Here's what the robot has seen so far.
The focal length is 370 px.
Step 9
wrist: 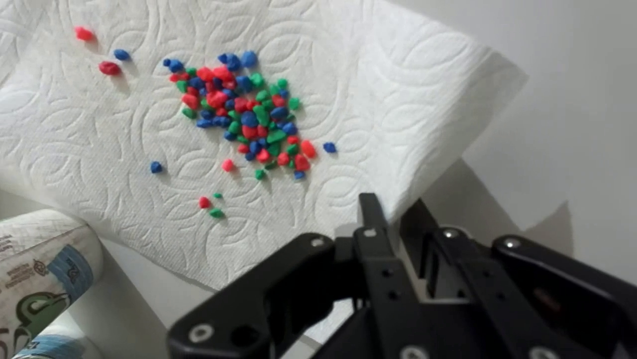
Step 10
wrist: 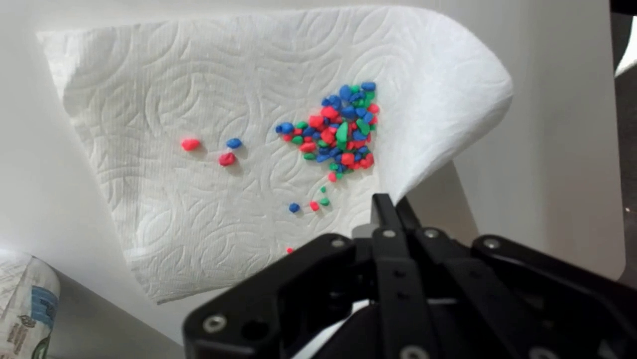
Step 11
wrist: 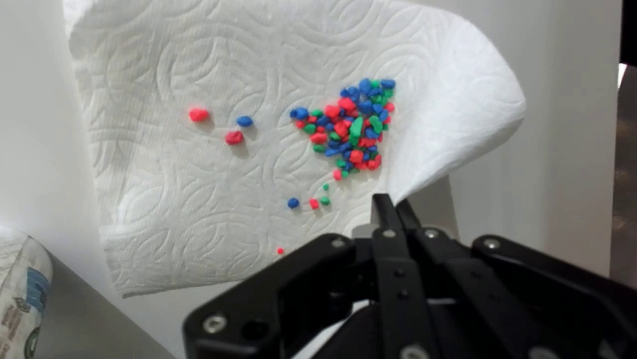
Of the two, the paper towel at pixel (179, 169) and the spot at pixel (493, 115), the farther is the paper towel at pixel (179, 169).
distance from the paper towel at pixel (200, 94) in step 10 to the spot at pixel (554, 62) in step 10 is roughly 229 millimetres
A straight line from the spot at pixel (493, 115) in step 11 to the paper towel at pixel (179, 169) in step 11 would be 153 millimetres long.
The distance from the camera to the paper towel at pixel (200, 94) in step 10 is 193 millimetres.
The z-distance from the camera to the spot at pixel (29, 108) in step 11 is 168 millimetres.
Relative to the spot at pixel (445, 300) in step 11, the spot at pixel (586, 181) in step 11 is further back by 222 millimetres.
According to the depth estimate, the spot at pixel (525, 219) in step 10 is 328 millimetres from the camera.
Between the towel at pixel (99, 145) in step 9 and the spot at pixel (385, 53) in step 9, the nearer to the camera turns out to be the spot at pixel (385, 53) in step 9.
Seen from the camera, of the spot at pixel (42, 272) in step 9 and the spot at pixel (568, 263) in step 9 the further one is the spot at pixel (42, 272) in step 9.
